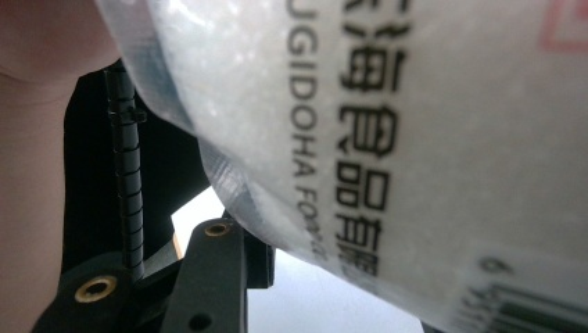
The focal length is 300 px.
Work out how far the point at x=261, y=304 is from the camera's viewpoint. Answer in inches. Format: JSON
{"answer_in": 9.9}

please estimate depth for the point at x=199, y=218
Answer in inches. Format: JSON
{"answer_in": 14.7}

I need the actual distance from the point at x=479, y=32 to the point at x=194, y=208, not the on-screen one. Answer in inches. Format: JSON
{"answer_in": 15.4}

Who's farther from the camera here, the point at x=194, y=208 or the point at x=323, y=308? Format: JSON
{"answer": "point at x=194, y=208"}

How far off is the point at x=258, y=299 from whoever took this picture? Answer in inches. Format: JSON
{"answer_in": 10.1}

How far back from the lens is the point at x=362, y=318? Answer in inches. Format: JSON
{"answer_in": 8.1}

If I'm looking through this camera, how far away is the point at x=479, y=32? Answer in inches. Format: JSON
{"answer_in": 1.6}

